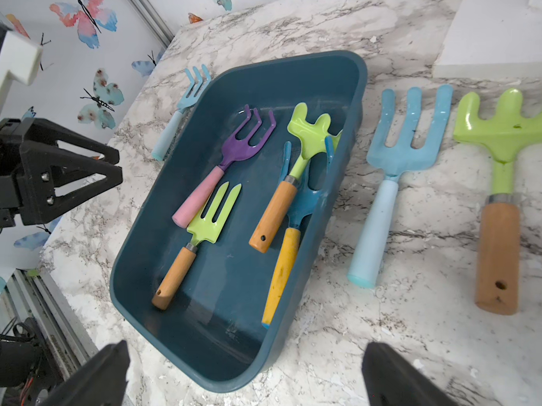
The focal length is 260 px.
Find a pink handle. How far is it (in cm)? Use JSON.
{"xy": [196, 201], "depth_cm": 37.3}
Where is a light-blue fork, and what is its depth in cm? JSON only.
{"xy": [167, 133], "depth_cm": 50.2}
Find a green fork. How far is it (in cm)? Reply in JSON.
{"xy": [203, 229], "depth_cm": 37.1}
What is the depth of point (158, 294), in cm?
34.0
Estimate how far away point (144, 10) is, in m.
0.717
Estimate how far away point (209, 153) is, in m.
0.434
